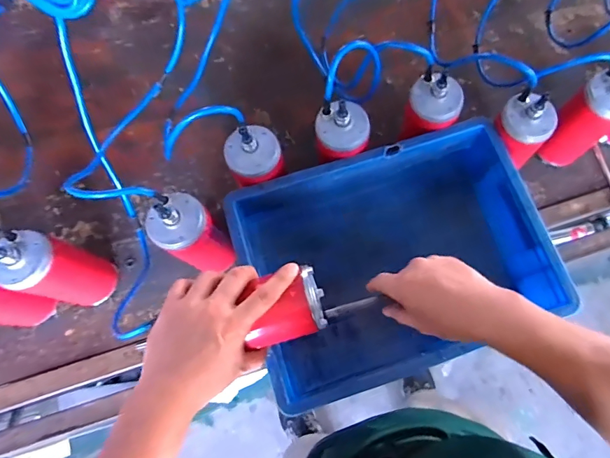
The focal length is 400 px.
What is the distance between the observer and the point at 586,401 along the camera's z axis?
0.341 meters

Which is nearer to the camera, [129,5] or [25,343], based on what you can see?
[25,343]

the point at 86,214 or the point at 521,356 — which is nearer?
the point at 521,356

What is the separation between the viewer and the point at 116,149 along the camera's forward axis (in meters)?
0.765

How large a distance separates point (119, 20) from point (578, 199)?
37.03 inches

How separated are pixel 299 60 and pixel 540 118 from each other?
1.472ft

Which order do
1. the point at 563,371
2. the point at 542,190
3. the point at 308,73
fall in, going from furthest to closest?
the point at 308,73
the point at 542,190
the point at 563,371

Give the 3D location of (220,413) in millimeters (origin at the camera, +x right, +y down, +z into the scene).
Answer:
(-271, 600, 1349)

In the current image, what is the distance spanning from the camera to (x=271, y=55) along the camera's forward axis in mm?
795

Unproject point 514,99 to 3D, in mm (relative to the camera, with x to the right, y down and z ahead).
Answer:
(289, -179, 531)

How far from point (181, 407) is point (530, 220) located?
1.552 feet

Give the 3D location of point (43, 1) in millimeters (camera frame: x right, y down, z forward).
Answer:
(-255, -224, 424)

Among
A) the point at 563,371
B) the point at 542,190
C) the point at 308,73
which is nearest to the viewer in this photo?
the point at 563,371

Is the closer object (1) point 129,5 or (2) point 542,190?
(2) point 542,190

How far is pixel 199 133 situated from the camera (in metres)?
0.769

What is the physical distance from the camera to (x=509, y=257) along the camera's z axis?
1.922ft

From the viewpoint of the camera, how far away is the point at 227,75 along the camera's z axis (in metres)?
0.790

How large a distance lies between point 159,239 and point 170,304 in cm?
11.3

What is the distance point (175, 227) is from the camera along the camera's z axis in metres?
0.530

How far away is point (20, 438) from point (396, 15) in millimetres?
958

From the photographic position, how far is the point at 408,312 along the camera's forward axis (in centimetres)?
43.3

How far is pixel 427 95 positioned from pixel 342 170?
15.9 cm

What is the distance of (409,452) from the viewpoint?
0.415 m
